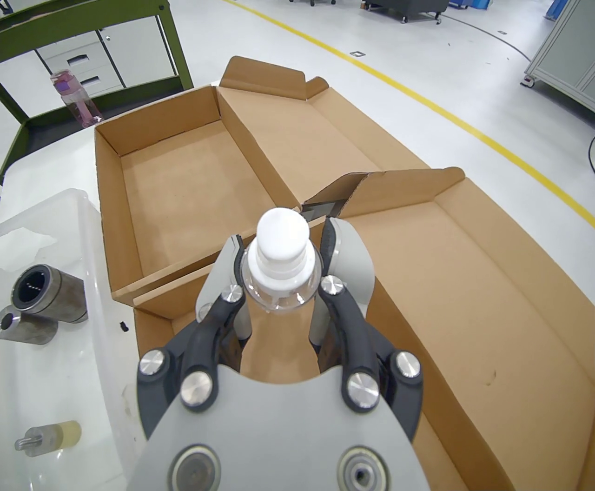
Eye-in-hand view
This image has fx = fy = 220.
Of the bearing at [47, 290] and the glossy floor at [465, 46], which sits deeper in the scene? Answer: the glossy floor
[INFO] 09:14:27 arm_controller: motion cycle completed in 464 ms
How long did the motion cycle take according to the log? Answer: It took 464 ms.
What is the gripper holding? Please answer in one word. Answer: Bottle
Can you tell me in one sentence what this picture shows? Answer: A gripper holds a clear bottle with a white top above open cardboard boxes, with a tray of metal parts to the left and a shiny floor beyond.
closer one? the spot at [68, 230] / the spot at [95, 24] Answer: the spot at [68, 230]
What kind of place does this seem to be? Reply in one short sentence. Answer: It looks like a workshop or lab with a glossy pale floor marked by a yellow line.
